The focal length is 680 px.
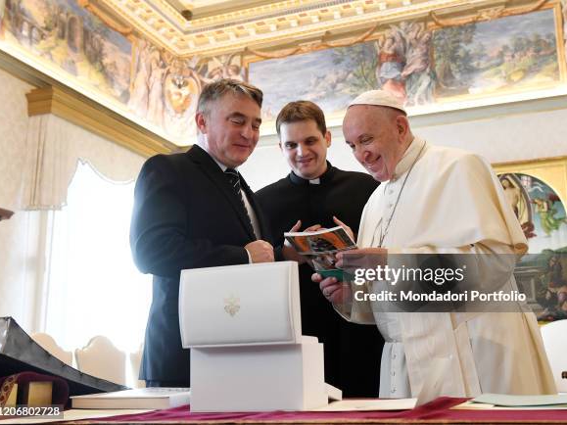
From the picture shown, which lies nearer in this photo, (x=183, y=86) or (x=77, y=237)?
(x=77, y=237)

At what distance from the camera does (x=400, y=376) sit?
2.88 m

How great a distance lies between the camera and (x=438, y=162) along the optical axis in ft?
10.8

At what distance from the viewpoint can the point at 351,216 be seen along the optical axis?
408 cm

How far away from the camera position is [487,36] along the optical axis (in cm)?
1013

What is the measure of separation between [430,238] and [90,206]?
7320 millimetres

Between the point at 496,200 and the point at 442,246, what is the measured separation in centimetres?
36

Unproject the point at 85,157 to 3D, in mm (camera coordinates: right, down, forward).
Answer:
(-2711, -758, 9342)

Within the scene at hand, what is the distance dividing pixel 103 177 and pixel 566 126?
6539 mm

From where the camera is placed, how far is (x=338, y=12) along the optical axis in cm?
1088

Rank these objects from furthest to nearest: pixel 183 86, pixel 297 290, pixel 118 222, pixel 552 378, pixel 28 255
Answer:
pixel 183 86
pixel 118 222
pixel 28 255
pixel 552 378
pixel 297 290

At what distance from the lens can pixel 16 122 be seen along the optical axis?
8.46m

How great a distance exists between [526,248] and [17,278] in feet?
22.7

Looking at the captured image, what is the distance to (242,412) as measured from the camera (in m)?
1.64

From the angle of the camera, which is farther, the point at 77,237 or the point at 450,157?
the point at 77,237

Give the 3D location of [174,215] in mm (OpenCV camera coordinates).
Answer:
(-411, 13, 2574)

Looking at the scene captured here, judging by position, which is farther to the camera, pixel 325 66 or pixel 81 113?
pixel 325 66

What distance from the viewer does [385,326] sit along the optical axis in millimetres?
3049

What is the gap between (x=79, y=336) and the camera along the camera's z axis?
9.03 metres

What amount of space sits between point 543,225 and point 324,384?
26.7 ft

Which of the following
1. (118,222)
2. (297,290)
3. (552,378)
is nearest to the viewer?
(297,290)

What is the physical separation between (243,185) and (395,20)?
8.26m

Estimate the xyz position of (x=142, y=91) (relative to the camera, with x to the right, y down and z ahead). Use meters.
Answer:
(-2.27, -1.95, 10.97)
